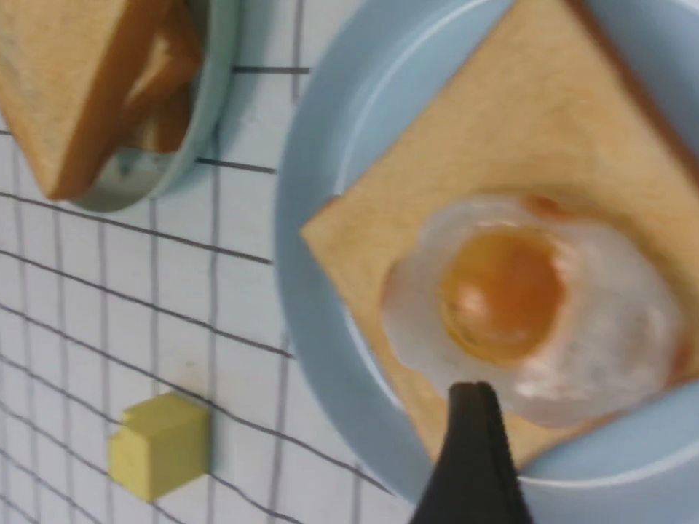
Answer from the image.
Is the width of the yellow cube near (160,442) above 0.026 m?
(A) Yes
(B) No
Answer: (A) Yes
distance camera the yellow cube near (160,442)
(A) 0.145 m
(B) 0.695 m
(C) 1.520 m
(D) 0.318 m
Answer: (D) 0.318 m
